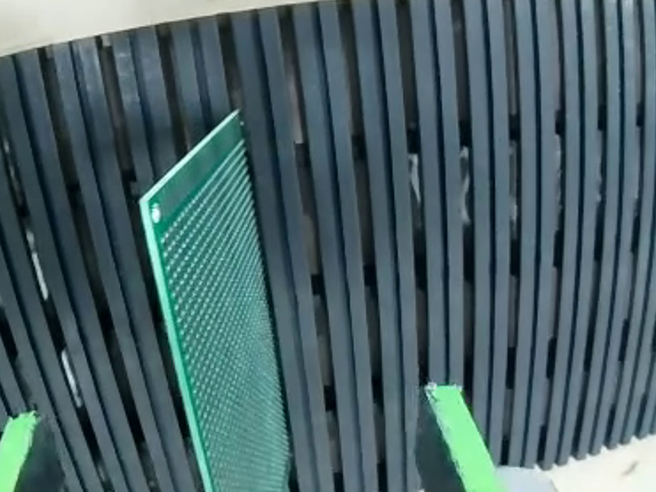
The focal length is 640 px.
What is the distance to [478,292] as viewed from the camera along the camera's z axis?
199mm

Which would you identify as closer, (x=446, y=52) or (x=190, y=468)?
(x=446, y=52)

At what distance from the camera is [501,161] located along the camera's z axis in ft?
0.605

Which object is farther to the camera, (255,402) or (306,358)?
(306,358)

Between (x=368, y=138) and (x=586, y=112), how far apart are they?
7.0cm

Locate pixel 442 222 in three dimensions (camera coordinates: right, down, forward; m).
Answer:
(0.035, -0.007, 0.191)

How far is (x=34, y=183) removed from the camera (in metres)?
0.160

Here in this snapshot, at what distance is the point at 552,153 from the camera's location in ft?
0.609

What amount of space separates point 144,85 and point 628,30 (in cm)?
14.6

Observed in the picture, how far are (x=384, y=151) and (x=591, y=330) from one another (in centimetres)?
10.3

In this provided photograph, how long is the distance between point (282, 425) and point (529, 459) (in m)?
0.099

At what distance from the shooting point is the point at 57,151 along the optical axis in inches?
6.25

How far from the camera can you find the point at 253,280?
0.583 feet

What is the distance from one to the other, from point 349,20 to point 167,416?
0.132 meters

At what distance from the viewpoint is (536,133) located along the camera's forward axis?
0.186 metres

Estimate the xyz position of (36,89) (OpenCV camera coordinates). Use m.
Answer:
(-0.076, -0.041, 0.152)

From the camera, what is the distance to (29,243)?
169 millimetres

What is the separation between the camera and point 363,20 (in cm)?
16.3

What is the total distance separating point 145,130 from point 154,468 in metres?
0.113

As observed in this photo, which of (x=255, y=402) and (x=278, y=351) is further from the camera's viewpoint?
(x=278, y=351)

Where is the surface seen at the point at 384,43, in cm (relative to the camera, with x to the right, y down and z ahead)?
(1.6, -5.4, 16.6)
